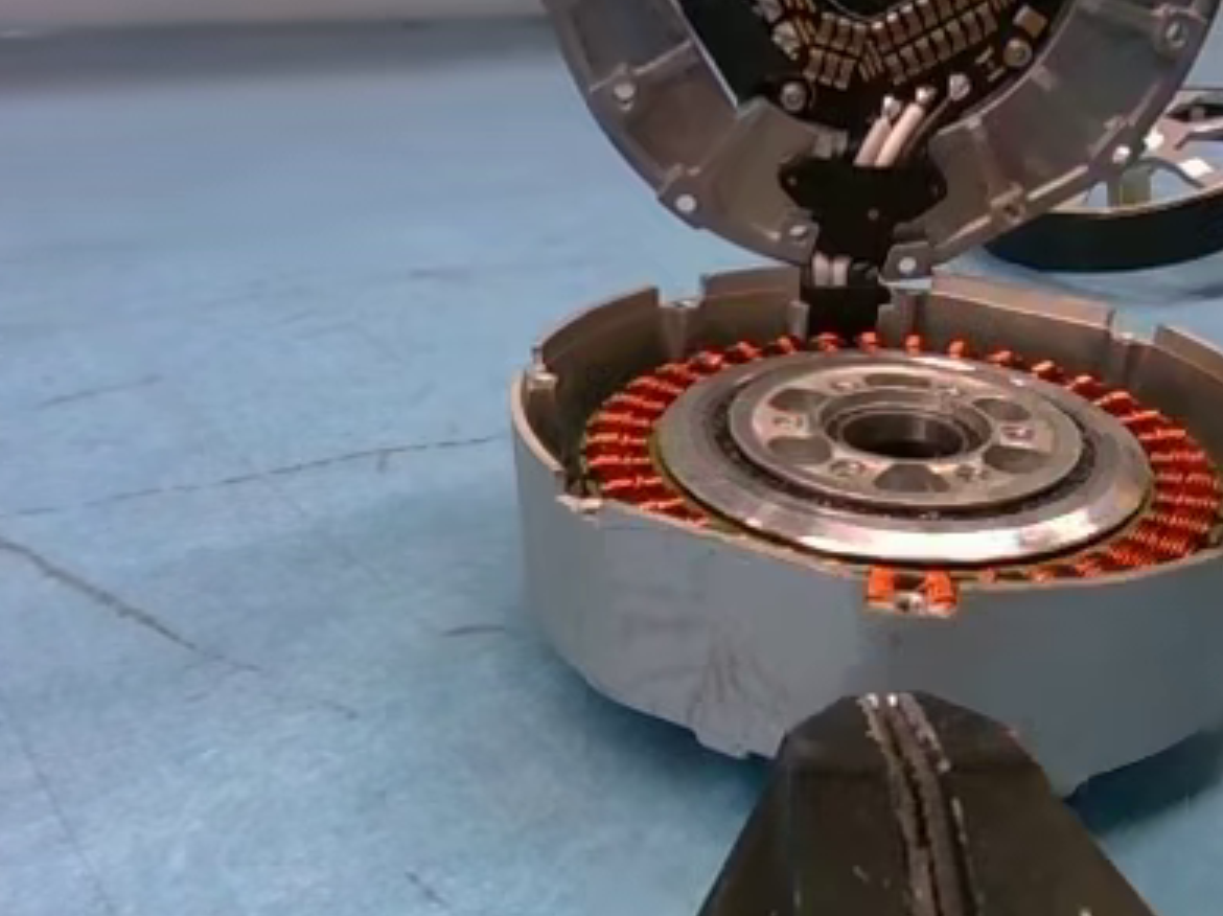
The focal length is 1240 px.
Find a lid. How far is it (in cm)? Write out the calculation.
Location: (860, 64)
Edge pixels: (575, 73), (1183, 73)
Size in pixels = 1183 - 575 = 608 px
Actual size ≈ 8.7 cm
Depth = focal length × actual size / size in pixels = 1240 × 8.7 / 608 = 17.7 cm
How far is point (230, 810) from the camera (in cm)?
13.2
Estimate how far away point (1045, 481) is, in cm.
14.5
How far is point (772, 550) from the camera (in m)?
0.120
